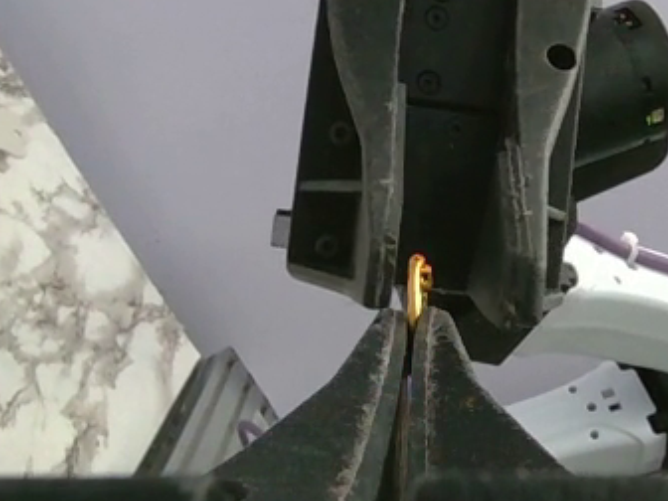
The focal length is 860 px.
How far is pixel <551, 86> from me, looking through this camera?
a) 201 mm b) 420 mm
Answer:
a
Compute the norm of the vector from pixel <164, 382> to pixel <519, 42>.
a) 570 mm b) 932 mm
Answer:
a
What's the camera depth reading for pixel <249, 301>?
a) 349 mm b) 543 mm c) 844 mm
Answer:
c
How far away does pixel <555, 323> sit from the point where this was shot?
a) 1820 mm b) 3900 mm c) 850 mm d) 397 mm
Answer:
d
